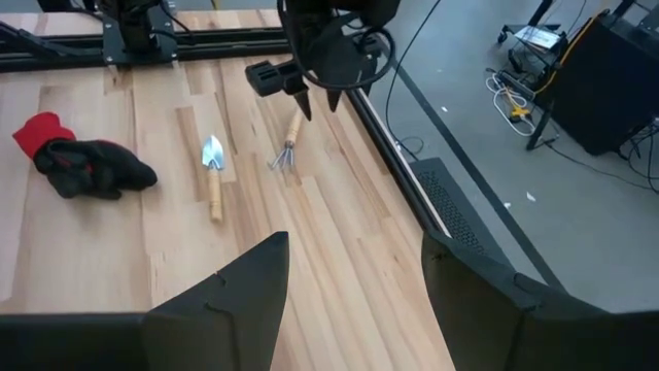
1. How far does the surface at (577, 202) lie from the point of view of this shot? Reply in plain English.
I'd estimate 182 cm.
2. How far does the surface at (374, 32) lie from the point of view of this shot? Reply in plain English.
I'd estimate 39 cm.
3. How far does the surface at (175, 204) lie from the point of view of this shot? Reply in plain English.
I'd estimate 47 cm.
